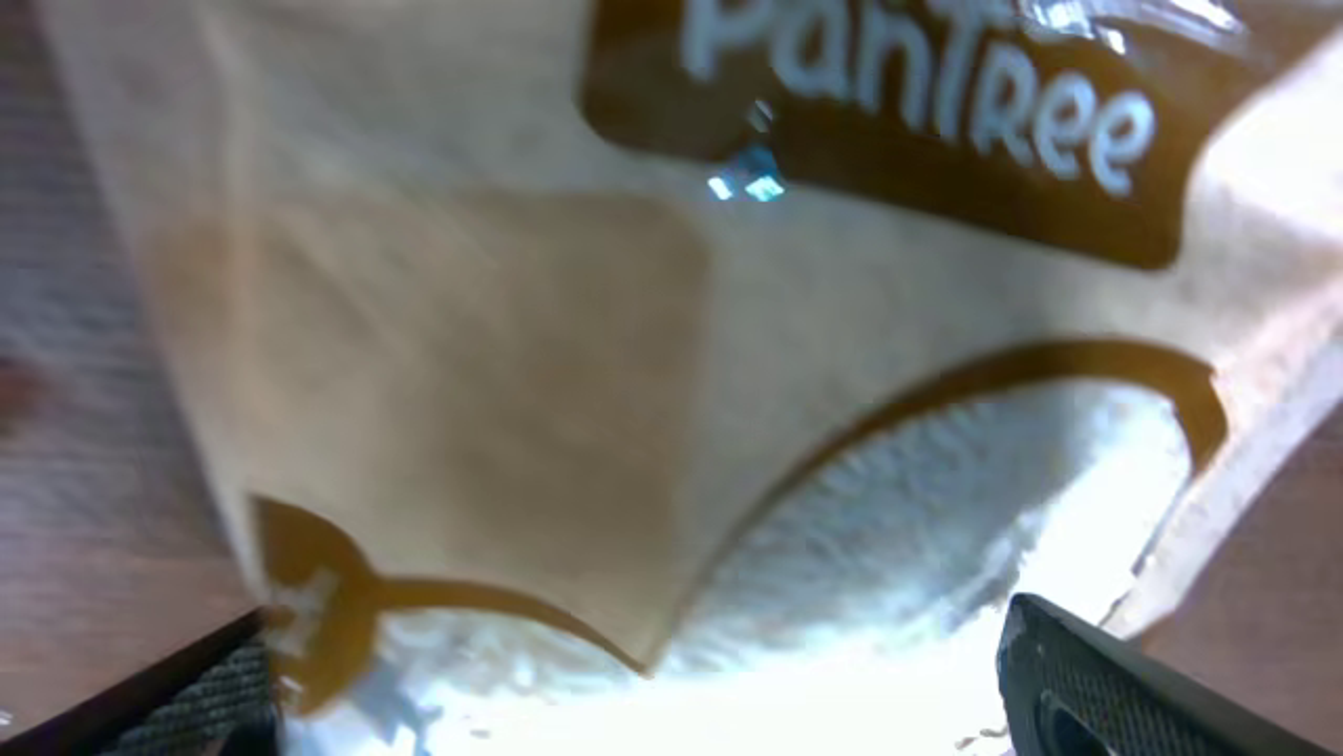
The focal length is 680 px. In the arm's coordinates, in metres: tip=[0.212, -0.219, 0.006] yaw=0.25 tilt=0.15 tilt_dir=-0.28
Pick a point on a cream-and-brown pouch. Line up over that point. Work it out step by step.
Cream-and-brown pouch: pixel (527, 358)
Where the gripper would land: (655, 571)
Error right in the image ~ -0.016 m
Error up in the image ~ 0.035 m
Image right, in the arm's axes = (cos(yaw), sin(yaw)) = (cos(0.25), sin(0.25)) = (0.969, 0.247)
Image up, in the arm's axes = (-sin(yaw), cos(yaw)) = (-0.247, 0.969)
Move = error right * image right + error up * image up = -0.016 * (0.969, 0.247) + 0.035 * (-0.247, 0.969) = (-0.024, 0.030) m
Target = tip + move = (0.212, -0.219) + (-0.024, 0.030) = (0.188, -0.189) m
Distance to move = sqrt((-0.024)**2 + 0.030**2) = 0.038 m
Lined up already (within 0.02 m)? 0.038 >= 0.02, so no
